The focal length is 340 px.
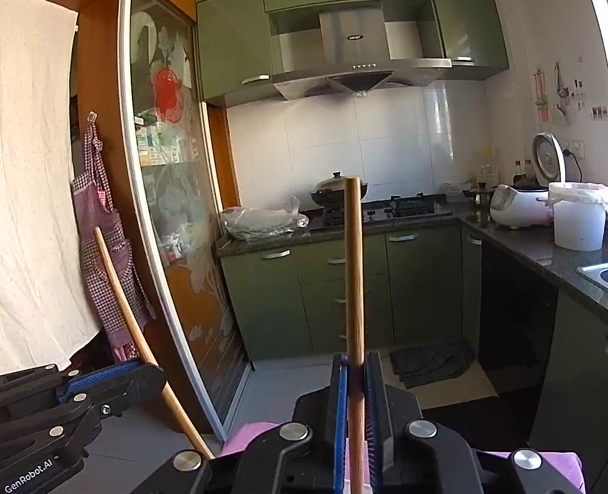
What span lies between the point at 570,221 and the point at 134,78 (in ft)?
5.644

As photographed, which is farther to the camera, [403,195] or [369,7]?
[403,195]

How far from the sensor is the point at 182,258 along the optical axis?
4.753 feet

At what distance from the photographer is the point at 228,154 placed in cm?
212.6

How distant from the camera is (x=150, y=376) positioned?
152 millimetres

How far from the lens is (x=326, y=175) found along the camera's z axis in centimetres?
215.6

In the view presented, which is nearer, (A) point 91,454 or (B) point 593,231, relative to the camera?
(B) point 593,231

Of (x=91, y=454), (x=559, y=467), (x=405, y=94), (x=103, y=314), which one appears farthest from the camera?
(x=405, y=94)

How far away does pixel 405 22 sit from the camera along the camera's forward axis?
6.002ft

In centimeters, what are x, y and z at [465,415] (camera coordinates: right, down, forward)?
(71.2, 74.9, 125.6)

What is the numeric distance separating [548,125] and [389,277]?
1214 millimetres

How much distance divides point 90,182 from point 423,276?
64.60 inches

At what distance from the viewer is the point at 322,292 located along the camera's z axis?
5.856 feet

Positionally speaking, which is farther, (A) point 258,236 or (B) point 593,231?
(A) point 258,236

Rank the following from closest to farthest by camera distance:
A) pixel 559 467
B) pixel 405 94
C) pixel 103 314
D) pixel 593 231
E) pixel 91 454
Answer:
pixel 559 467 < pixel 593 231 < pixel 103 314 < pixel 91 454 < pixel 405 94

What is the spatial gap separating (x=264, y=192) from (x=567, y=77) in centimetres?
190.4

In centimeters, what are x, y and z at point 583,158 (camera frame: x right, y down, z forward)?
(124.9, -45.8, 112.3)

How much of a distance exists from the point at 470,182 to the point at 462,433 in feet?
5.091

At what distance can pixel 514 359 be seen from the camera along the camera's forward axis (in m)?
1.079

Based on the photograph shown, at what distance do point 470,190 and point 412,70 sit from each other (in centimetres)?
76.8

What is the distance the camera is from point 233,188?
2.174 metres

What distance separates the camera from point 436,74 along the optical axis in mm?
1650

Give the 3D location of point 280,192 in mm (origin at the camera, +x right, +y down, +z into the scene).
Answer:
(-157, -357, 2206)
